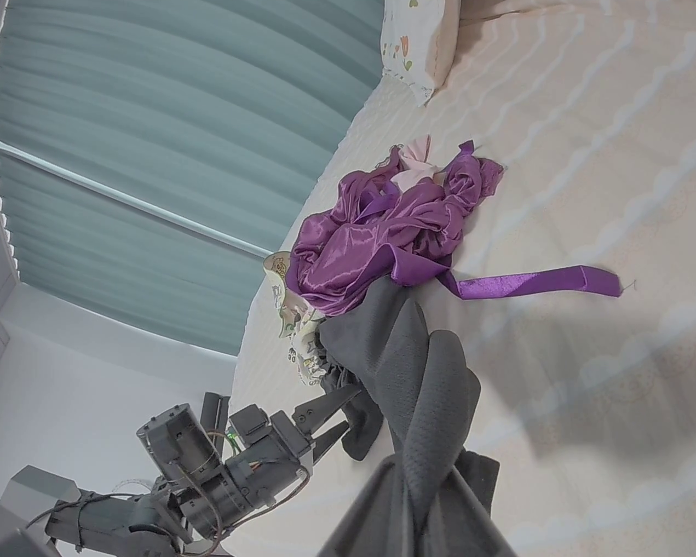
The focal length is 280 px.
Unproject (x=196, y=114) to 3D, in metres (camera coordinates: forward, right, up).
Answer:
(1.395, -0.848, 0.888)

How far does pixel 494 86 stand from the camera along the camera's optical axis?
1.091 feet

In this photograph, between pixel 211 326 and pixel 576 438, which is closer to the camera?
pixel 576 438

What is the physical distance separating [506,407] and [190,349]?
3253 mm

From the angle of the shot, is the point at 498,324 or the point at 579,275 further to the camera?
the point at 498,324

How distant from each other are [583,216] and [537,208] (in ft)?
0.151

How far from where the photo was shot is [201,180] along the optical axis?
1671mm

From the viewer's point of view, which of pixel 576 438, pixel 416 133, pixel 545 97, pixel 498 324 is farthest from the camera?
pixel 416 133

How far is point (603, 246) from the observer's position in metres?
0.145

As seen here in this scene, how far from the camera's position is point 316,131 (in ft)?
4.914

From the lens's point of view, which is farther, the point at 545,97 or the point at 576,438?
the point at 545,97

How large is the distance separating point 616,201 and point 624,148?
53mm

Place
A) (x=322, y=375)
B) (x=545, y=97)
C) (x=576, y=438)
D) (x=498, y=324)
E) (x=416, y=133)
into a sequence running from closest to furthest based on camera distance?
(x=576, y=438) → (x=498, y=324) → (x=545, y=97) → (x=322, y=375) → (x=416, y=133)

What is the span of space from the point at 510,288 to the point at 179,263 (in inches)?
94.76

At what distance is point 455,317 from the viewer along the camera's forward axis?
24.7 cm

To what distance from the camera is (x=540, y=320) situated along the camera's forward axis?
6.68 inches

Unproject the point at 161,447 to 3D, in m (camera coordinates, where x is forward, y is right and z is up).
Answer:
(0.187, -0.155, -0.127)

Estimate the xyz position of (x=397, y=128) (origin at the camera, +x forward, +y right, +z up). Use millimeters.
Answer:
(611, 103, 346)

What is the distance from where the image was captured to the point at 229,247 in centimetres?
203.3

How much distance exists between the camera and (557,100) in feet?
0.724

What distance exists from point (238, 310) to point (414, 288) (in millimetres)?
2464

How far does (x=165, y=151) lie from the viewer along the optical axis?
4.988 feet

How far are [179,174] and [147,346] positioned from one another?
1881 millimetres
